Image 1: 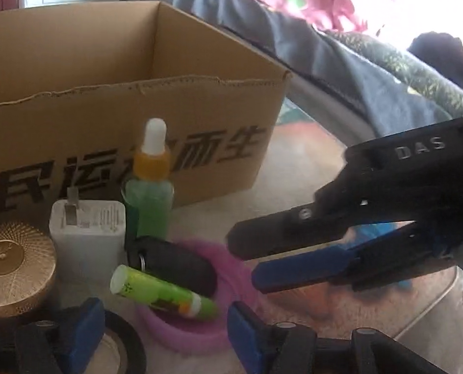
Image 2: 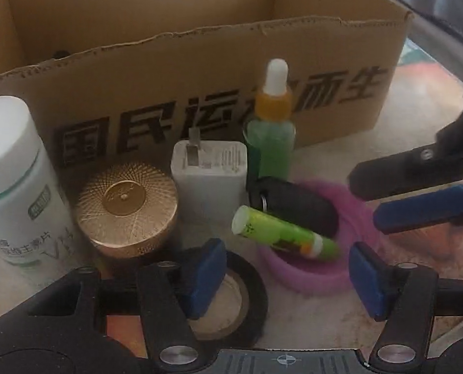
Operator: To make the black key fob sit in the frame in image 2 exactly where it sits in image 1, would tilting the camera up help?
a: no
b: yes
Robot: b
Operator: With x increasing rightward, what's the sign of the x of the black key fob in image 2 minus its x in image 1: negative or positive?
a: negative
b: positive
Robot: b
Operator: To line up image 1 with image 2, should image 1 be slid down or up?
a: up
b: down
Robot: a
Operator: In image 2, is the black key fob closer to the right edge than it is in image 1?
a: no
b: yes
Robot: b
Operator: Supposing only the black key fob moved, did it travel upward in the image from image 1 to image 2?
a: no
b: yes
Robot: b
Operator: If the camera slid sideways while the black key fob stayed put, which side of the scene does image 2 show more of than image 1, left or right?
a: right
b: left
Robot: b
